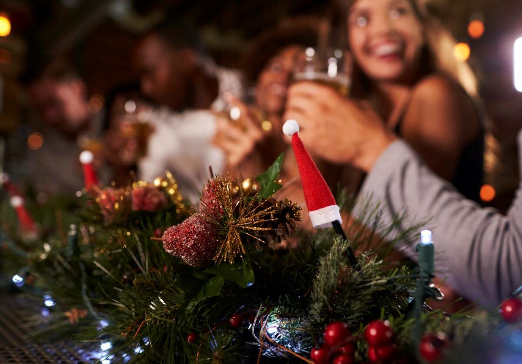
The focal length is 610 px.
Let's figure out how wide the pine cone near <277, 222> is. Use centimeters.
Around 3.4 centimetres.
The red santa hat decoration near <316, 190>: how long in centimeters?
Around 13.0 centimetres.
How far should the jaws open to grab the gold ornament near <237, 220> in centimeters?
Around 7.2 centimetres.
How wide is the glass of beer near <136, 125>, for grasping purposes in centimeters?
Around 6.7 centimetres.
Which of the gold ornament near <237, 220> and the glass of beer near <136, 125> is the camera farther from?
The glass of beer.
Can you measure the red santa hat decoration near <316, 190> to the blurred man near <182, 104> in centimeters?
Around 132.2 centimetres.
